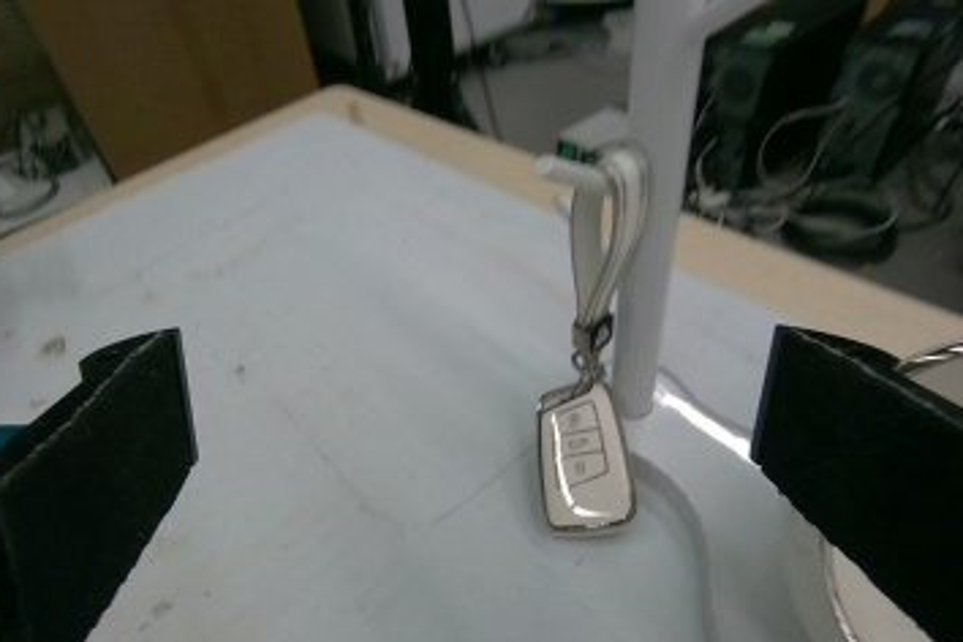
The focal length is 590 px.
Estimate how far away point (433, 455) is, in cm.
30.1
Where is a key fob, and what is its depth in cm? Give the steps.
Pixel: (586, 477)
Edge pixels: (570, 388), (595, 533)
Size in the image = √((595 - 570)² + (533 - 388)²) = 147 px
Actual size ≈ 6.4 cm
Distance = focal length × actual size / size in the image = 590 × 6.4 / 147 = 25.7 cm
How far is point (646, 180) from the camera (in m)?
0.20
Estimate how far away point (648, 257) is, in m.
0.22
